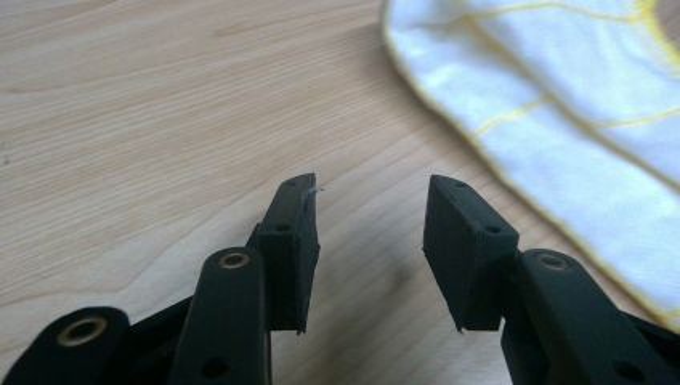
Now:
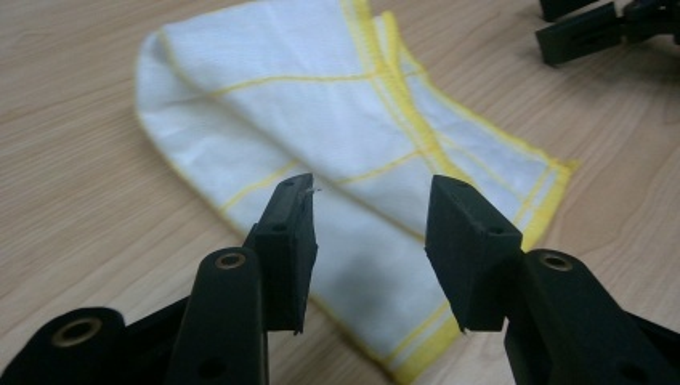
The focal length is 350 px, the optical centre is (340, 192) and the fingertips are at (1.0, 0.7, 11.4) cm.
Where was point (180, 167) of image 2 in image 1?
[426, 88]
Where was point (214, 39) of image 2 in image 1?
out of view
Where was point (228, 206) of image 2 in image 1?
[480, 132]
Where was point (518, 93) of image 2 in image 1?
out of view
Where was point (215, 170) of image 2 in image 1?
[465, 96]
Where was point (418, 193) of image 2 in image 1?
out of view
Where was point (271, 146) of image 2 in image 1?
[525, 80]
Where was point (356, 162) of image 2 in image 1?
[628, 106]
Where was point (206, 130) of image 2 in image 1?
[454, 55]
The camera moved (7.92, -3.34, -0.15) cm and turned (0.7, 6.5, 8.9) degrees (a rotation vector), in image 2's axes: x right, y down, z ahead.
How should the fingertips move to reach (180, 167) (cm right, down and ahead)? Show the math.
Match in image 1: (426, 88)
Lens distortion: small
With the camera's turn undone = (426, 88) rotated by (-0.7, -6.5, -8.9) degrees = (369, 86)
Parallax in x = 369 - 180 = 189 px
Pixels from centre = 369 - 340 = 29 px
Depth = (focal length * move right - pixels from centre * move ahead) / parallax = (350 * 7.92 - 29 * (-0.15)) / 189 = (2772 - (-4.35)) / 189 = 2776.35 / 189 = 14.7 cm
Right of the camera = (x - centre x) * depth / focal length = (180 - 340) * 14.7 / 350 = -6.7 cm
Down from the camera = (y - centre y) * depth / focal length = (167 - 192) * 14.7 / 350 = -1.1 cm
From the fingertips = (right, down, depth) - fingertips = (-6.7, -1.1, 14.7) - (1.0, 0.7, 11.4) = (-7.7, -1.8, 3.3) cm
Between the fingers? no
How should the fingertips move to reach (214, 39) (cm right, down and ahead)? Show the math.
Match in image 1: out of view, so can't triangulate
Depth by eye ≈ 14.0 cm
Right of the camera = (x - centre x) * depth / focal length = (214 - 340) * 14.0 / 350 = -5.0 cm
Down from the camera = (y - centre y) * depth / focal length = (39 - 192) * 14.0 / 350 = -6.1 cm
From the fingertips = (right, down, depth) - fingertips = (-5.0, -6.1, 14.0) - (1.0, 0.7, 11.4) = (-6.0, -6.8, 2.6) cm
Between the fingers? no
